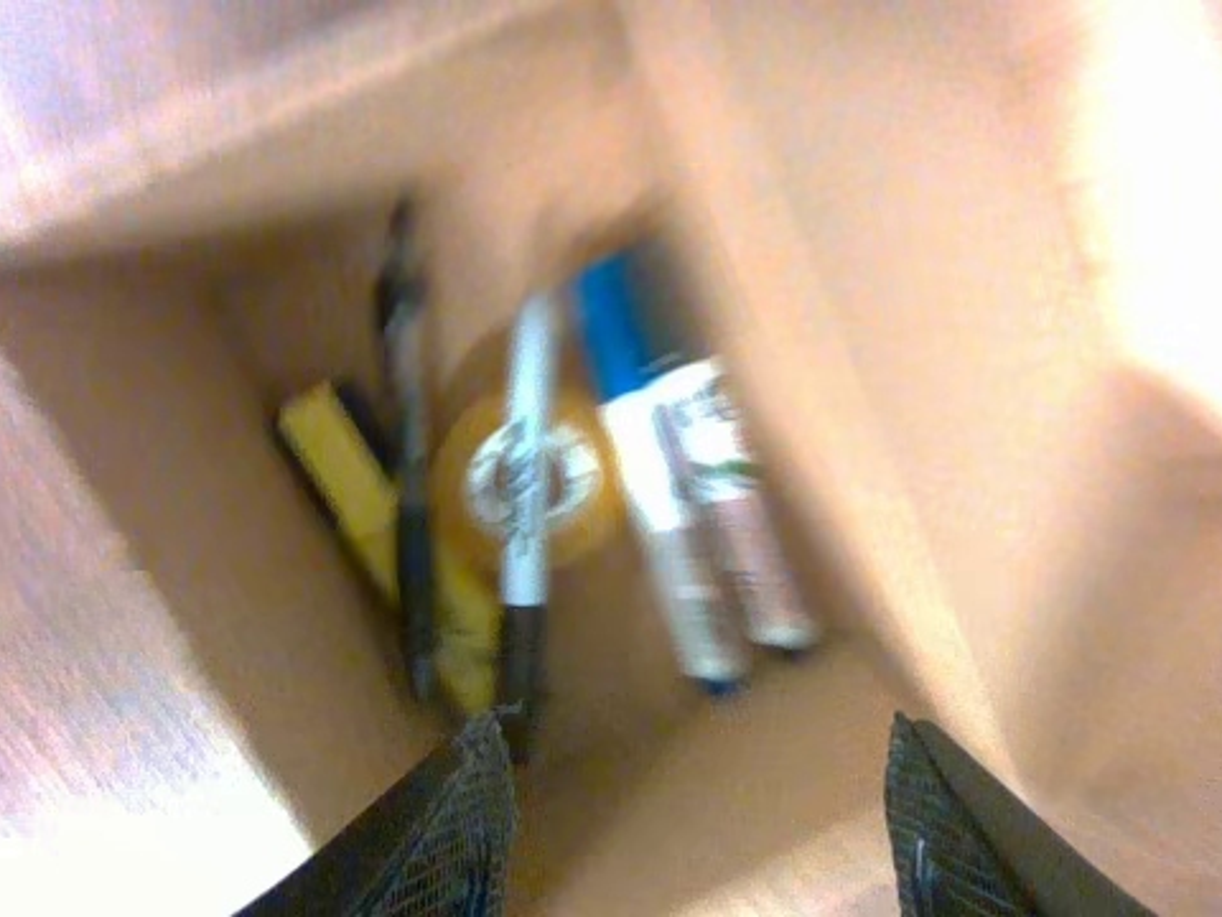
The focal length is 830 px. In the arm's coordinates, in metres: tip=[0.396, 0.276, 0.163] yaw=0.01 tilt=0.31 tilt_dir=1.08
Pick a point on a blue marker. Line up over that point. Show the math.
Blue marker: at (645, 439)
Going straight down, the gripper lands at: (625, 490)
Error right in the picture ≈ 0.006 m
Error up in the picture ≈ 0.016 m
Picture right, in the arm's axes = (cos(yaw), sin(yaw)) = (cos(0.01), sin(0.01)) = (1.000, 0.010)
Picture up, in the arm's axes = (-sin(yaw), cos(yaw)) = (-0.010, 1.000)
Move = error right × picture right + error up × picture up = 0.006 × (1.000, 0.010) + 0.016 × (-0.010, 1.000) = (0.006, 0.016) m
New position = tip + move = (0.396, 0.276) + (0.006, 0.016) = (0.402, 0.292) m
Length of the move = √(0.006² + 0.016²) = 0.017 m
Lined up already (within 0.02 m)? 0.017 < 0.02, so yes
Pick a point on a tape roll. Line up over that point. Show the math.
Tape roll: at (574, 475)
Going straight down, the gripper lands at: (625, 490)
Error right in the picture ≈ -0.015 m
Error up in the picture ≈ 0.005 m
Picture right, in the arm's axes = (cos(yaw), sin(yaw)) = (cos(0.01), sin(0.01)) = (1.000, 0.010)
Picture up, in the arm's axes = (-sin(yaw), cos(yaw)) = (-0.010, 1.000)
Move = error right × picture right + error up × picture up = -0.015 × (1.000, 0.010) + 0.005 × (-0.010, 1.000) = (-0.015, 0.005) m
New position = tip + move = (0.396, 0.276) + (-0.015, 0.005) = (0.381, 0.281) m
Length of the move = √((-0.015)² + 0.005²) = 0.016 m
Lined up already (within 0.02 m)? 0.016 < 0.02, so yes
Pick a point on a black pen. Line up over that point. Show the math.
Black pen: at (406, 436)
Going straight down, the gripper lands at: (625, 490)
Error right in the picture ≈ -0.063 m
Error up in the picture ≈ 0.018 m
Picture right, in the arm's axes = (cos(yaw), sin(yaw)) = (cos(0.01), sin(0.01)) = (1.000, 0.010)
Picture up, in the arm's axes = (-sin(yaw), cos(yaw)) = (-0.010, 1.000)
Move = error right × picture right + error up × picture up = -0.063 × (1.000, 0.010) + 0.018 × (-0.010, 1.000) = (-0.063, 0.017) m
New position = tip + move = (0.396, 0.276) + (-0.063, 0.017) = (0.333, 0.293) m
Length of the move = √((-0.063)² + 0.017²) = 0.065 m
Lined up already (within 0.02 m)? 0.065 ≥ 0.02, so no
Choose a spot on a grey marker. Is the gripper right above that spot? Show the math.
Grey marker: at (749, 551)
Going straight down, the gripper lands at: (625, 490)
Error right in the picture ≈ 0.041 m
Error up in the picture ≈ -0.023 m
Picture right, in the arm's axes = (cos(yaw), sin(yaw)) = (cos(0.01), sin(0.01)) = (1.000, 0.010)
Picture up, in the arm's axes = (-sin(yaw), cos(yaw)) = (-0.010, 1.000)
Move = error right × picture right + error up × picture up = 0.041 × (1.000, 0.010) + (-0.023) × (-0.010, 1.000) = (0.041, -0.023) m
New position = tip + move = (0.396, 0.276) + (0.041, -0.023) = (0.437, 0.253) m
Length of the move = √(0.041² + (-0.023)²) = 0.047 m
Lined up (within 0.02 m)? 0.047 ≥ 0.02, so no
